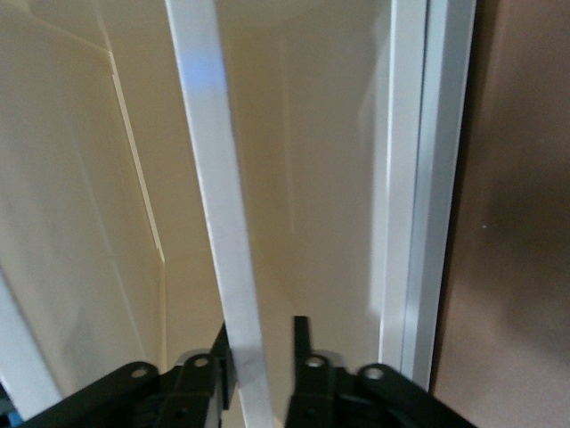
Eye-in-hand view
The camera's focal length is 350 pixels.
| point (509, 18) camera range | 10.5 centimetres. |
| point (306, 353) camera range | 12.6 centimetres. |
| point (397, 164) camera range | 13.1 centimetres. |
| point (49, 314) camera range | 12.4 centimetres. |
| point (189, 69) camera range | 9.0 centimetres. |
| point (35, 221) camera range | 13.3 centimetres. |
